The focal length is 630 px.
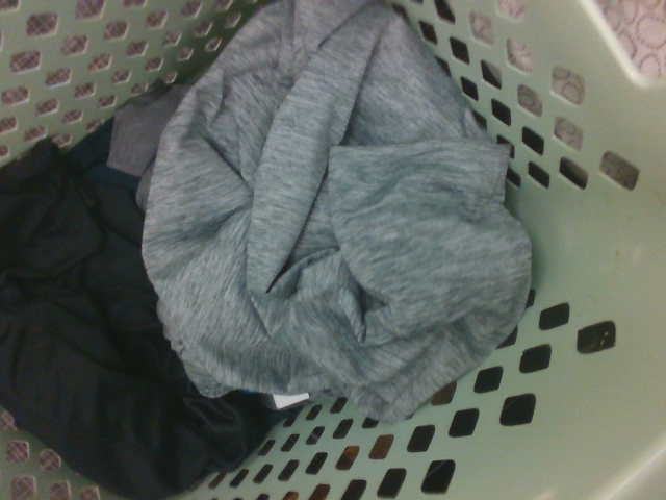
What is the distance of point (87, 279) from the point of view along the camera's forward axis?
643 mm

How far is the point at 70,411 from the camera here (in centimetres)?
59.2

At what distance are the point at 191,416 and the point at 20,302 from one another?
19.9 cm

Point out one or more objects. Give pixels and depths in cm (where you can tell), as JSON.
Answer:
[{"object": "basket wall", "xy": [582, 240]}, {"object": "grey garment", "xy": [333, 229]}, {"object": "dark fabric", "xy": [73, 344], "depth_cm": 59.4}]

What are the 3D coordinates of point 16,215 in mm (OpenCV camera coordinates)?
(-300, -27, 600)

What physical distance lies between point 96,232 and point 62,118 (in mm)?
122

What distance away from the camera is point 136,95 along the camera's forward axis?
2.078ft

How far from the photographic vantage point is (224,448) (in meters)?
0.64

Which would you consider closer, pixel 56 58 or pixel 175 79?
pixel 56 58

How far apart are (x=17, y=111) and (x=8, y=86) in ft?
0.15

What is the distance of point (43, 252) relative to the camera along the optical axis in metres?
0.62

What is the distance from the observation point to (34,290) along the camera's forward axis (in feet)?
2.01

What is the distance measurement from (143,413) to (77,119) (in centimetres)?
28.8

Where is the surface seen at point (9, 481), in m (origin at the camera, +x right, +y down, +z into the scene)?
(-0.302, 0.221, 0.591)

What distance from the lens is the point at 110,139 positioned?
651mm

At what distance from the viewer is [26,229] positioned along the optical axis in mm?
614
